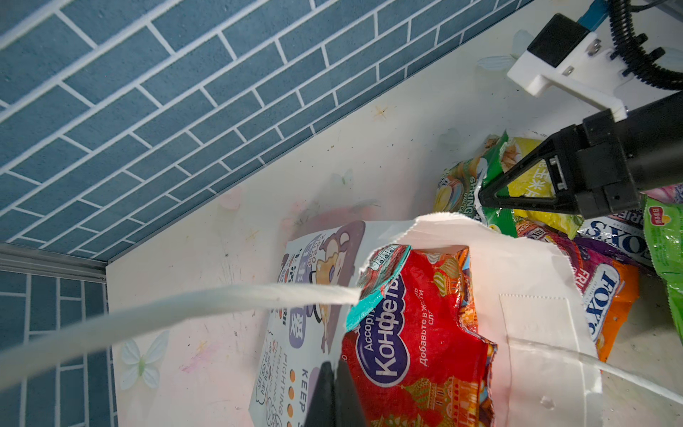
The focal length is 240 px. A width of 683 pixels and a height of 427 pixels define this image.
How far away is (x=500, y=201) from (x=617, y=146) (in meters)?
0.094

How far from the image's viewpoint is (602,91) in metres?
0.175

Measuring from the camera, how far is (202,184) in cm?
49.7

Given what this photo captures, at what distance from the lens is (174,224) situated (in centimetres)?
50.9

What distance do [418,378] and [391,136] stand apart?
37.1cm

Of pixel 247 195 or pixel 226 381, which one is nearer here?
pixel 226 381

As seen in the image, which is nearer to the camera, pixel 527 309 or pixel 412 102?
pixel 527 309

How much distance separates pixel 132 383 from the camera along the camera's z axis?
1.397 ft

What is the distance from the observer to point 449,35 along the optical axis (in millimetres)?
462

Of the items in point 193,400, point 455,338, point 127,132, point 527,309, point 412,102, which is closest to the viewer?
point 527,309

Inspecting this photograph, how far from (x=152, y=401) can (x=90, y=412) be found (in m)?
0.132

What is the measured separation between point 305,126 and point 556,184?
0.412 m

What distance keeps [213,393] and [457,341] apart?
38.0 cm

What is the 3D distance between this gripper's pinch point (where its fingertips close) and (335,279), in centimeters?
3.8

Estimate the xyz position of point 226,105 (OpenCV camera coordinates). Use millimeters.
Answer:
(-171, -193, 385)

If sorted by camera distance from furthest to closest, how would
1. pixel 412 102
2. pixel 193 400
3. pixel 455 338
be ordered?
pixel 412 102
pixel 193 400
pixel 455 338

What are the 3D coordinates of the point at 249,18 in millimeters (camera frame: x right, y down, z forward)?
(-106, -259, 308)

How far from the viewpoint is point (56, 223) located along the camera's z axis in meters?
0.422

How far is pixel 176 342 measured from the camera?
0.428 m

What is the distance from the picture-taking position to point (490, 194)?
0.832ft

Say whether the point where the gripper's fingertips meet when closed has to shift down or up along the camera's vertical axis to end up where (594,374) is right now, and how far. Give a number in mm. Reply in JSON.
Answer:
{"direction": "down", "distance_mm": 41}

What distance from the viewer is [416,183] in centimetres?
40.7

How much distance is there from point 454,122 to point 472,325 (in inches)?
13.75

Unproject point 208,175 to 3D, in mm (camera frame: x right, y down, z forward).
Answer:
(-252, -110, 487)

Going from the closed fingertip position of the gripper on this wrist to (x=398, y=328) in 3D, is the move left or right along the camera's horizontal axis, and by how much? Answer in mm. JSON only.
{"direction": "right", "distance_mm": 63}

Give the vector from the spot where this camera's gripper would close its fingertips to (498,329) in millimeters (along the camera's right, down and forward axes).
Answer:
(139, 23, 104)
